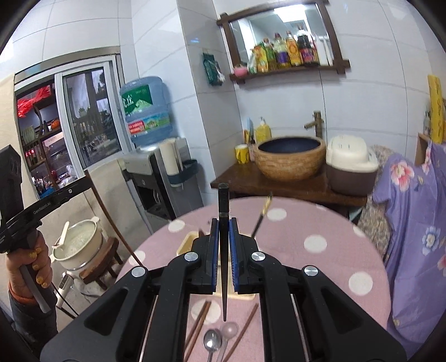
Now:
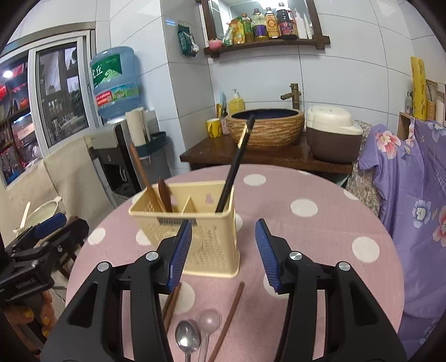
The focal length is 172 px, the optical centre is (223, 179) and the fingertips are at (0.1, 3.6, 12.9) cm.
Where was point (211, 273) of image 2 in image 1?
[234, 295]
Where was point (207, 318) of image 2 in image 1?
[228, 328]
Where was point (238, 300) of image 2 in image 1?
[252, 316]
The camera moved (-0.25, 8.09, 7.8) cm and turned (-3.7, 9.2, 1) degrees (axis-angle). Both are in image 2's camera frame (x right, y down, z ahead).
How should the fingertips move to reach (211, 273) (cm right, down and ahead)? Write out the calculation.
In image 1: (234, 295)
Lens distortion: too large to triangulate
Depth ≈ 26.4 cm
Right of the camera ≈ -2.1 cm
Down from the camera ≈ 16.2 cm
From the fingertips = (right, down, depth) − fingertips = (-2.1, 16.2, 26.4) − (0.1, 3.6, 12.9) = (-2.2, 12.6, 13.5) cm
Between the fingers? no
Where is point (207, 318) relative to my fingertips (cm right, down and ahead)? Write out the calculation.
In image 1: (228, 328)
Lens distortion: too large to triangulate
Depth ≈ 19.6 cm
Right of the camera ≈ -2.4 cm
Down from the camera ≈ 21.0 cm
From the fingertips = (right, down, depth) − fingertips = (-2.4, 21.0, 19.6) − (0.1, 3.6, 12.9) = (-2.5, 17.4, 6.7) cm
Between the fingers? no
